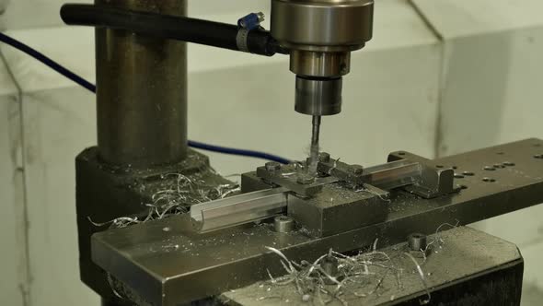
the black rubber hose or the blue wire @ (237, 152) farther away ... The blue wire
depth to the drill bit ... 0.86 m
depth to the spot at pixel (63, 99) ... 1.18 m
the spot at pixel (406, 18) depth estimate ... 1.47 m
